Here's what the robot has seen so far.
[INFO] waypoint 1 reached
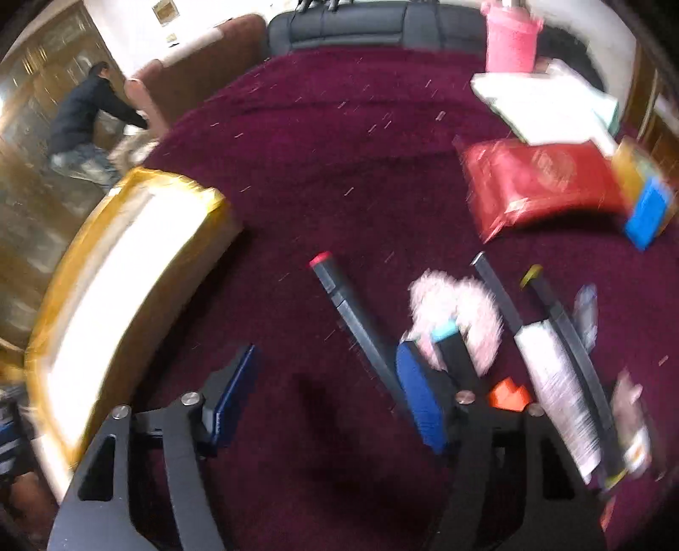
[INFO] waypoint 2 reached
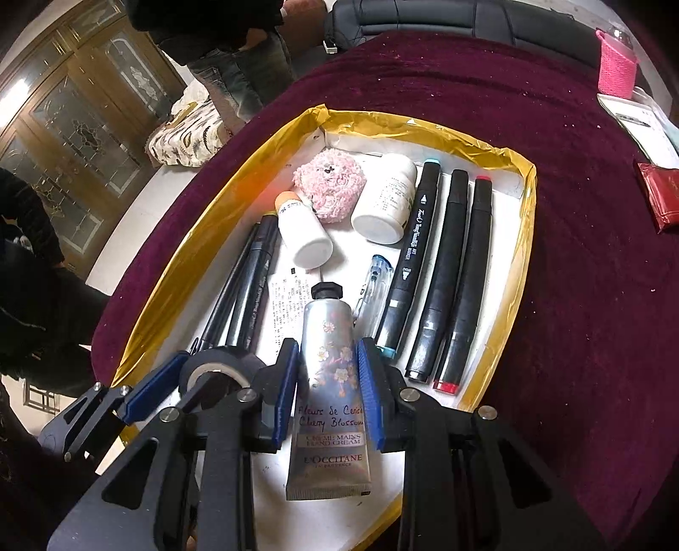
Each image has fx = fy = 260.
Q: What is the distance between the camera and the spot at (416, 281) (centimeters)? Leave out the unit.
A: 13.6
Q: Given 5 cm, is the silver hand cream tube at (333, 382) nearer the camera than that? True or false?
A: false
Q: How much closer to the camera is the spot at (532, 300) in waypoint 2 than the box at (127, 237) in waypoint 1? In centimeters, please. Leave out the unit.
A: 10.7
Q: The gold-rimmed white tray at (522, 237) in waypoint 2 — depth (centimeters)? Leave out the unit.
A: 10.5
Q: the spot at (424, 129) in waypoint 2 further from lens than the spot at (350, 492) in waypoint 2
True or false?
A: true
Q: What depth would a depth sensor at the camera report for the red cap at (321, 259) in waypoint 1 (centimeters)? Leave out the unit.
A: 15.6
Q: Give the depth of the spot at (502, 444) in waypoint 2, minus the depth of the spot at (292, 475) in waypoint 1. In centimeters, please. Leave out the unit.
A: -5.6
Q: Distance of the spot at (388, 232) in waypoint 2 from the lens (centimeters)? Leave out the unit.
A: 15.0
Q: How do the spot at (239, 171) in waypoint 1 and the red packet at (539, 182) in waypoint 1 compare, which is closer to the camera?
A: red packet at (539, 182) in waypoint 1
